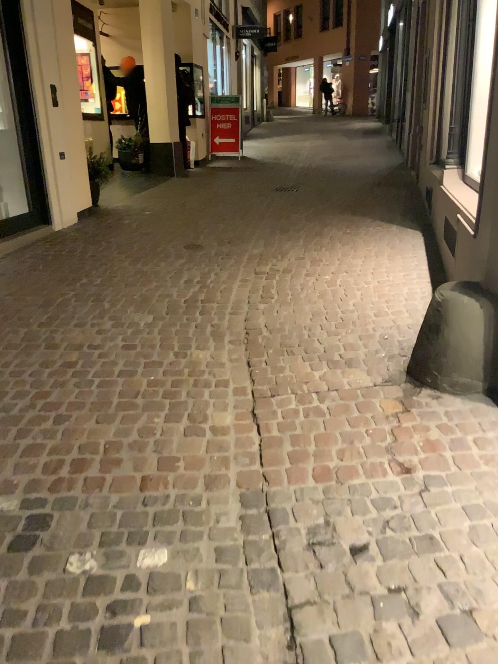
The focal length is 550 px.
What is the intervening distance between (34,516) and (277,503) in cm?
84

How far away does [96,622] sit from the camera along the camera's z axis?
4.90 feet

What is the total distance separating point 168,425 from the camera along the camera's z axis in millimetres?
2420

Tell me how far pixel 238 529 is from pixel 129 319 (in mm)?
1940

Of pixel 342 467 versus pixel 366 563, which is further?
pixel 342 467

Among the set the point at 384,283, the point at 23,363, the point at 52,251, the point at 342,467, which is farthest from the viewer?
the point at 52,251

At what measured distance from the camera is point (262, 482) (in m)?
2.06

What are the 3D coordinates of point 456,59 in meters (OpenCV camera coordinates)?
(1.76, -2.23, 4.62)

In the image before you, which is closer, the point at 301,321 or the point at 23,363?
the point at 23,363

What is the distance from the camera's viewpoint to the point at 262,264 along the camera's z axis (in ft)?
14.8

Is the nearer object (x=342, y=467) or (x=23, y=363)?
(x=342, y=467)

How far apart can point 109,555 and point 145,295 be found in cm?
236

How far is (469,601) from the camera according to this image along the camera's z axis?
155 centimetres

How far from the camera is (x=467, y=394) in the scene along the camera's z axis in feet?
8.20

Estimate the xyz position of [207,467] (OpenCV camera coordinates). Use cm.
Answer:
(-16, 56, 215)

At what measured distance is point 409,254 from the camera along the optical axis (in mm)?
4422

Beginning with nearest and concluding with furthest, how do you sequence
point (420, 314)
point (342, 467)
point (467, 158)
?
point (342, 467) < point (420, 314) < point (467, 158)

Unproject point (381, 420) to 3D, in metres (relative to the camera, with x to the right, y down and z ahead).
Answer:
(0.58, 0.41, 2.38)

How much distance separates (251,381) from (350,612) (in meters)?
1.38

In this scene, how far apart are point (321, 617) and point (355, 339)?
177cm

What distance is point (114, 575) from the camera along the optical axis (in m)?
1.64

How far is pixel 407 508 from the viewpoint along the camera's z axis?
1884 millimetres

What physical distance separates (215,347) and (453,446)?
4.67ft
